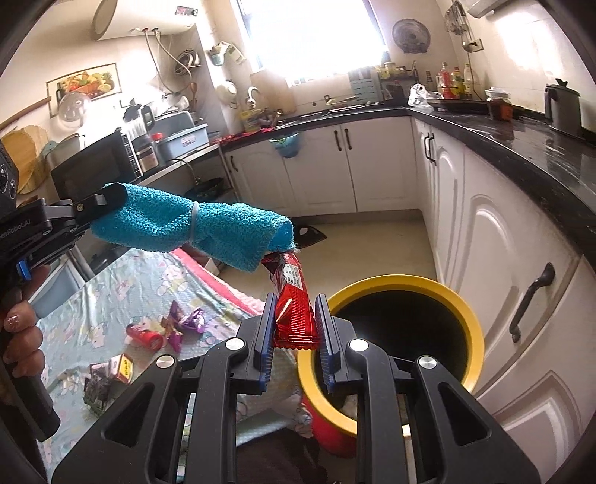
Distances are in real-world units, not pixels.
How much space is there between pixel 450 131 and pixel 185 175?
5.782ft

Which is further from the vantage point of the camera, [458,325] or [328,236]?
[328,236]

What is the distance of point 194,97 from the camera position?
1473 mm

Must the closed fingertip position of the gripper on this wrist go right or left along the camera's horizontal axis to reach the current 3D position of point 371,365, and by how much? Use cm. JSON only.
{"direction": "right", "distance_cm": 2.4}

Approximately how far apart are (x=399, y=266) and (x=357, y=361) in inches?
44.62

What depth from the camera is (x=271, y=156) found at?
1.40 metres

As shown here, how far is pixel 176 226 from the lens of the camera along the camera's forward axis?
0.13 metres

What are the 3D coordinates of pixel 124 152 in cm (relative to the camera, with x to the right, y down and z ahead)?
(-74.9, -40.7, 73.0)

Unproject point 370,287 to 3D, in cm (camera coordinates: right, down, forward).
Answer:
(12.5, 7.2, 36.9)

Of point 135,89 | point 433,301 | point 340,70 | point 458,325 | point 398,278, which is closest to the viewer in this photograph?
point 458,325

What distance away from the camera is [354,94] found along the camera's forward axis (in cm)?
139.8

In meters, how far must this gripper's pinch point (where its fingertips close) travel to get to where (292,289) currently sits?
0.02

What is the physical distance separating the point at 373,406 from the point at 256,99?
6.241 feet

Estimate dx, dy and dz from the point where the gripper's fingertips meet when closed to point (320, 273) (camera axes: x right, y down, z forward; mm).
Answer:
(133, 118, 1096)

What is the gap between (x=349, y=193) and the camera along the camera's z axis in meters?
1.40

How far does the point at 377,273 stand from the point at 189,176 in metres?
1.55

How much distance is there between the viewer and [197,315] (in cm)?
32.8

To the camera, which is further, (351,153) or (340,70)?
(340,70)

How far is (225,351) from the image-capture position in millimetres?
71

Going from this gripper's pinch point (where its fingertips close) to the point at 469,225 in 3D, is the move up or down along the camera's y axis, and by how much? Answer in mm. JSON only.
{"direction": "up", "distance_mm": 81}

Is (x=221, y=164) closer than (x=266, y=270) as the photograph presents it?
No

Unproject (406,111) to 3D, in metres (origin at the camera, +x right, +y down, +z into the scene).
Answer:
(0.598, -0.722, 0.972)

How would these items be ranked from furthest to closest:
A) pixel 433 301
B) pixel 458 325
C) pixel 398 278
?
pixel 398 278 > pixel 433 301 > pixel 458 325

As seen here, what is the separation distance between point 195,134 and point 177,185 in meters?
0.44

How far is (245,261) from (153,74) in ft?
6.54

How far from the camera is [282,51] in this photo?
1.43m

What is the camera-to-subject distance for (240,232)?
14.6cm
